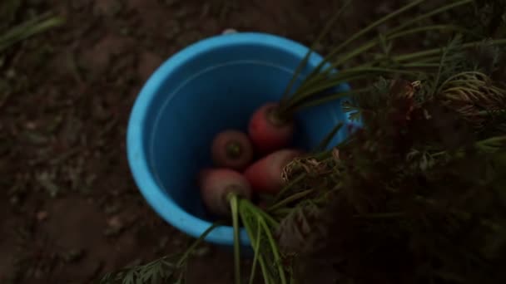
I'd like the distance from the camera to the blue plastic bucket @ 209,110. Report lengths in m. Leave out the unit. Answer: 0.930
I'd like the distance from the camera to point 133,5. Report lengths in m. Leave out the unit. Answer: 1.122
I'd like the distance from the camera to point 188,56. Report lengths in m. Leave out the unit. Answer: 0.831
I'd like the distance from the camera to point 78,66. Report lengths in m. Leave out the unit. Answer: 1.090
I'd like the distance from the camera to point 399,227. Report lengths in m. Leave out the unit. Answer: 0.604
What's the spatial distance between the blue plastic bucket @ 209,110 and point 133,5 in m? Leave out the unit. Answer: 0.292
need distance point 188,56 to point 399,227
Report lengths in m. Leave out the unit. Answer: 0.349
